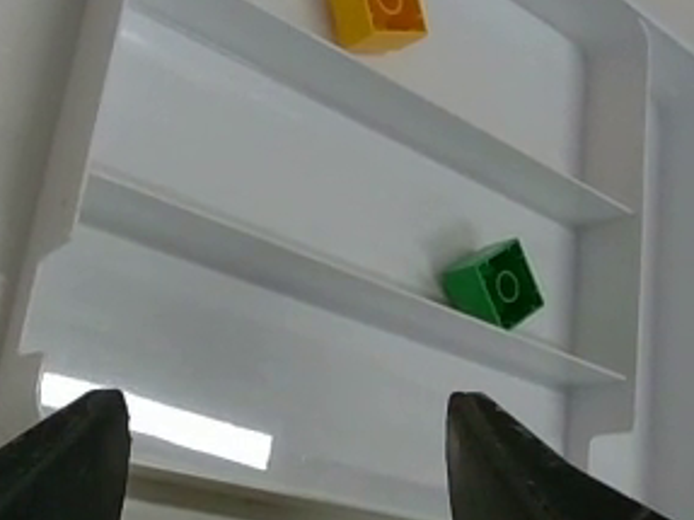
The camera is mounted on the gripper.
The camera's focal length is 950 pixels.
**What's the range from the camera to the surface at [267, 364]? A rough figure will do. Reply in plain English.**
The distance between the lens and the surface at [267, 364] is 34 cm.

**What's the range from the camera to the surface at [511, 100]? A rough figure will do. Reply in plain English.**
The distance between the lens and the surface at [511, 100] is 45 cm.

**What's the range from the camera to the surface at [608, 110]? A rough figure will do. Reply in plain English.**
The distance between the lens and the surface at [608, 110] is 47 cm.

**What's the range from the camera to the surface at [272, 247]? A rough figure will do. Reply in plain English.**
The distance between the lens and the surface at [272, 247] is 31 cm.

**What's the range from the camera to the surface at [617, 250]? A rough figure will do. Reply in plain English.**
The distance between the lens and the surface at [617, 250] is 44 cm.

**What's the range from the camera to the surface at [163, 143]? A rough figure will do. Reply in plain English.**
The distance between the lens and the surface at [163, 143] is 33 cm.

